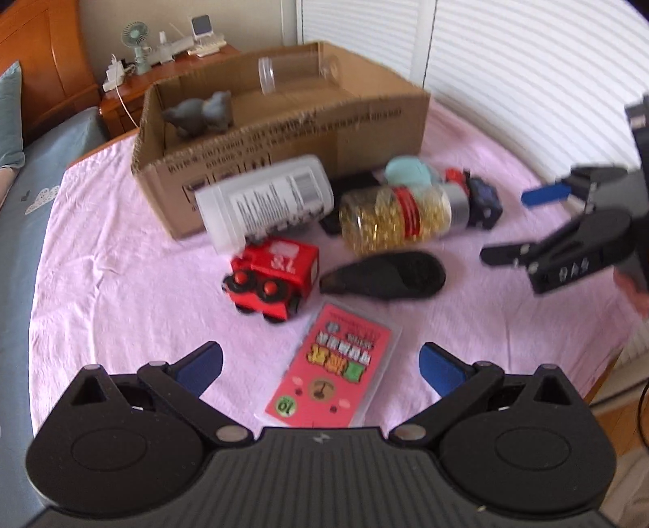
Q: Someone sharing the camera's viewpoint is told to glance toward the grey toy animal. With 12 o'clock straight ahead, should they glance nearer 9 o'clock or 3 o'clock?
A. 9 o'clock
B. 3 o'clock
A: A
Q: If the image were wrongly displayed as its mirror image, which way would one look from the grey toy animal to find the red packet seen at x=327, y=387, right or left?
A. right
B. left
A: B
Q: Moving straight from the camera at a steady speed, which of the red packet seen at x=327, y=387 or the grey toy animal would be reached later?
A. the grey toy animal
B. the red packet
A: A
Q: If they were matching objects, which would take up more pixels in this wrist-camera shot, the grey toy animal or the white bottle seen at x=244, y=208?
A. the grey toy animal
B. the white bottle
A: B
